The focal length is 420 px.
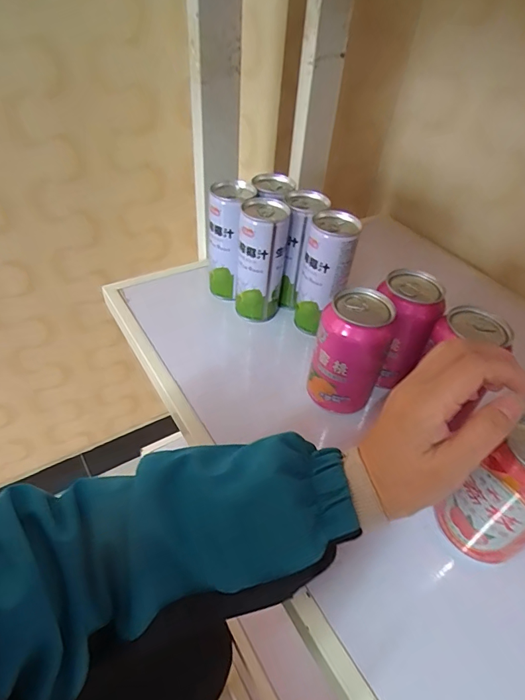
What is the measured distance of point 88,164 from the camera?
71.0 cm

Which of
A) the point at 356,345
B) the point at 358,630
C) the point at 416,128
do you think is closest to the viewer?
the point at 358,630

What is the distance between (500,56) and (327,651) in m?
0.677

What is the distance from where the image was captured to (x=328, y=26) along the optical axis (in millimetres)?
487

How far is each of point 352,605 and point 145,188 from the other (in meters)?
0.730

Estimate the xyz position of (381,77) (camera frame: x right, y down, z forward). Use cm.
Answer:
(17.7, -40.6, 63.2)

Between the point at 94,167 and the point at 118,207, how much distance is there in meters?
0.077

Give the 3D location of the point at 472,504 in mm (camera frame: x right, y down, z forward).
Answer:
(149, 109, 301)

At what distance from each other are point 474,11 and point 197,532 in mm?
689

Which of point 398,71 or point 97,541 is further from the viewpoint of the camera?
point 398,71

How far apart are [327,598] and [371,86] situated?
0.670m

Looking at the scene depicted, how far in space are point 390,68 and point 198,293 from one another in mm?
444

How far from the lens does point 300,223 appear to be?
0.451m

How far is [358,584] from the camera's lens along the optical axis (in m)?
0.306

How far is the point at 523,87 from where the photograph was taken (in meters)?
0.532

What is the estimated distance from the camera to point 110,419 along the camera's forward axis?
1095mm

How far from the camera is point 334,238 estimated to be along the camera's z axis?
41.7 centimetres

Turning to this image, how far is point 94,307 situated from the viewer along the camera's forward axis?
87.8cm

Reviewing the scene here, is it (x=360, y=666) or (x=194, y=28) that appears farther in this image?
(x=194, y=28)

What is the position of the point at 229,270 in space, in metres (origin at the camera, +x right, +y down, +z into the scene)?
(-0.039, -0.094, 0.502)

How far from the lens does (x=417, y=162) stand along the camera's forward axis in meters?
0.657

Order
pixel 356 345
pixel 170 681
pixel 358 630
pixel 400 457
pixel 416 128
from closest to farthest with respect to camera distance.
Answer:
pixel 400 457
pixel 358 630
pixel 356 345
pixel 170 681
pixel 416 128

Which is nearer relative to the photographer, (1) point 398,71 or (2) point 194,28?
(2) point 194,28
